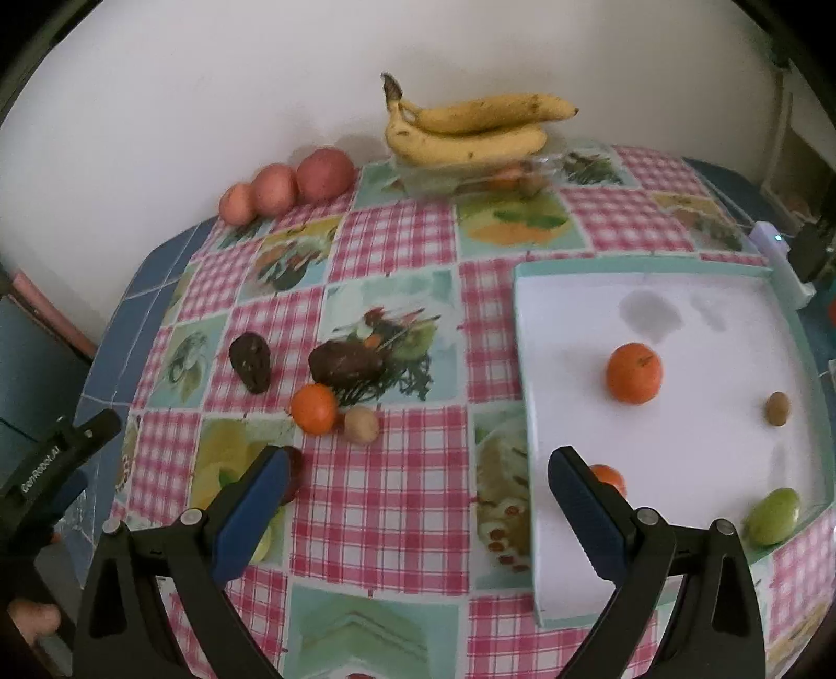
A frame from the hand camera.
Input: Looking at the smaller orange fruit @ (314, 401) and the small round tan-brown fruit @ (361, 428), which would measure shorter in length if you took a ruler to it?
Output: The small round tan-brown fruit.
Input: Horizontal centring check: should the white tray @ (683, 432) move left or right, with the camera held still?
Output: Left.
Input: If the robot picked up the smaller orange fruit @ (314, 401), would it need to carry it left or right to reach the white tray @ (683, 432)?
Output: Right.
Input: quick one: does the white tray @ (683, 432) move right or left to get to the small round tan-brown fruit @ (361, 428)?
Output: Left.
